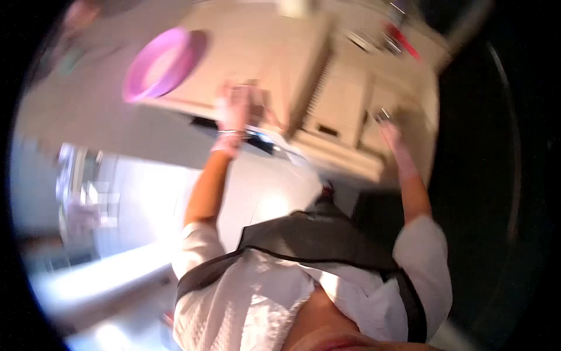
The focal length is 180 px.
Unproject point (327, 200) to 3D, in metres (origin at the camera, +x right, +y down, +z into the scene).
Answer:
(0.310, 0.178, 1.322)

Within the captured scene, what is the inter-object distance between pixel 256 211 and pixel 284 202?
0.244 m

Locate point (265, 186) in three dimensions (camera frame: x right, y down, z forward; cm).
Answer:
(-16.0, 7.5, 141.8)

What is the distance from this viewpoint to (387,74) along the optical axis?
2.336 feet

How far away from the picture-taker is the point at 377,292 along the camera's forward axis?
6.13 inches

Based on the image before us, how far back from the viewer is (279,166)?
4.665 ft

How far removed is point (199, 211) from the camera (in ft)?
1.002

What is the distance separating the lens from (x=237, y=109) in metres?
0.377

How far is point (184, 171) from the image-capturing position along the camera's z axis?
1.092m

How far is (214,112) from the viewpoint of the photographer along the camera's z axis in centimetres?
40.3

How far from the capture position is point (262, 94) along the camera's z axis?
0.460m

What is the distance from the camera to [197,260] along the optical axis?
0.717ft

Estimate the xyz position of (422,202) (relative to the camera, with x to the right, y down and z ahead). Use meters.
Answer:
(0.331, 0.060, 0.337)

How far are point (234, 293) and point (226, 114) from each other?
356 mm
